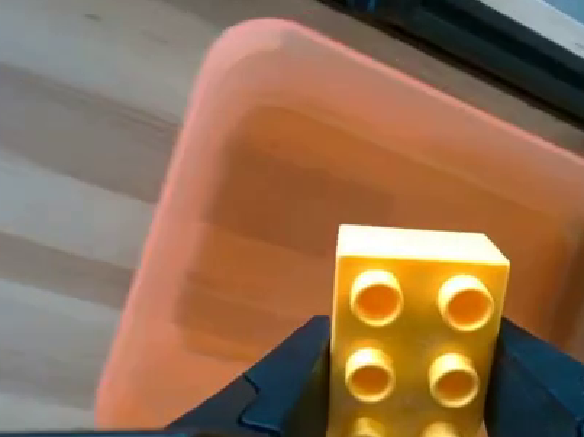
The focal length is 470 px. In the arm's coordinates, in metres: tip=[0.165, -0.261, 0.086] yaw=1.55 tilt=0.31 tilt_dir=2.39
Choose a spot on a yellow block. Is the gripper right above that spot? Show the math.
Yellow block: at (418, 353)
Spot straight below the gripper: (403, 331)
Error right in the picture ≈ -0.003 m
Error up in the picture ≈ 0.001 m
Picture right, in the arm's axes = (cos(yaw), sin(yaw)) = (cos(1.55), sin(1.55)) = (0.021, 1.000)
Picture up, in the arm's axes = (-sin(yaw), cos(yaw)) = (-1.000, 0.021)
Move = error right × picture right + error up × picture up = -0.003 × (0.021, 1.000) + 0.001 × (-1.000, 0.021) = (-0.001, -0.003) m
Goal = tip + move = (0.165, -0.261) + (-0.001, -0.003) = (0.164, -0.264) m
Length of the move = √((-0.001)² + (-0.003)²) = 0.003 m
Lined up (within 0.02 m)? 0.003 < 0.02, so yes
